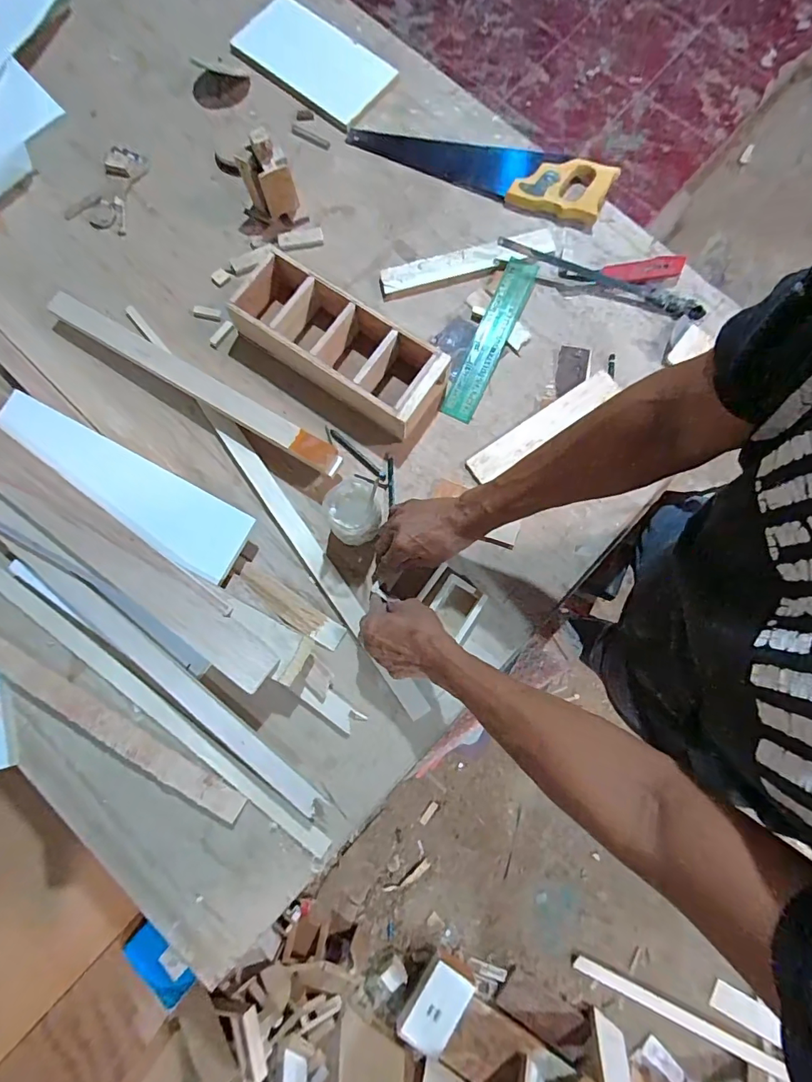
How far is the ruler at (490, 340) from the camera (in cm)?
66.8
